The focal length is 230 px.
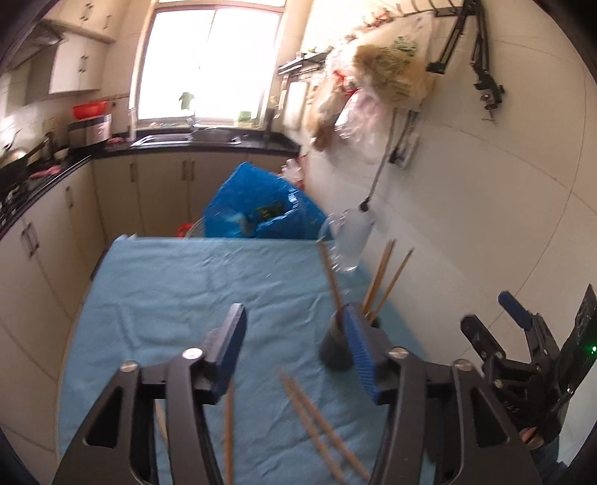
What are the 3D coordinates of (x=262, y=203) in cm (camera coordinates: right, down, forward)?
(-13.0, -18.0, 87.5)

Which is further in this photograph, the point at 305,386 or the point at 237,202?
the point at 237,202

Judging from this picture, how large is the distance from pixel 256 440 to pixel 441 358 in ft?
1.650

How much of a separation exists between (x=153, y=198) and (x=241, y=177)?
3.022 ft

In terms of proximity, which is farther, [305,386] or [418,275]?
[418,275]

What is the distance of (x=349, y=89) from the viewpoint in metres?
0.644

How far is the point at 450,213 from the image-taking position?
18.53 inches

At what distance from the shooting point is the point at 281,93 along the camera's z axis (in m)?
1.468

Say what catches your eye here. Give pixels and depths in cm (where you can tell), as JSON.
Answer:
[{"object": "blue cloth", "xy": [179, 282], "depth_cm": 44.0}, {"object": "blue plastic bag", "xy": [261, 209], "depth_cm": 89.3}, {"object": "dark cup", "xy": [333, 349], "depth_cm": 33.2}, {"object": "tiled wall", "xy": [485, 223], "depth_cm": 37.7}, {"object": "glass mug", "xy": [349, 239]}]

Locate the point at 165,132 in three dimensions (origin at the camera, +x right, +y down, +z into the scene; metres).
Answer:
(-1.070, -0.960, 1.473)

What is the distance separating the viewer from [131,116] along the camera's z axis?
1.193 meters

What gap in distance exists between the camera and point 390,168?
0.672m

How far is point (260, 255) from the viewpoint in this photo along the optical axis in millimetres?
581

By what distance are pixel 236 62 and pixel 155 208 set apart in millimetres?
1355

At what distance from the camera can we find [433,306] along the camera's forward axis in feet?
1.716

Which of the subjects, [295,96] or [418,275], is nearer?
[418,275]

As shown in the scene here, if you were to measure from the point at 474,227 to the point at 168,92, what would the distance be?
217.8 centimetres

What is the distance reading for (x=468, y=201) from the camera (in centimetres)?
41.8
